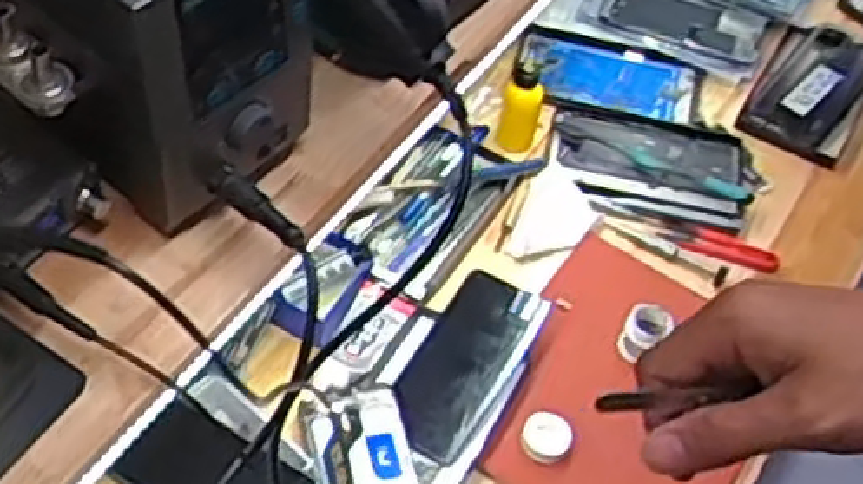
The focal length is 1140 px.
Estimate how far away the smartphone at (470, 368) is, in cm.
89.6
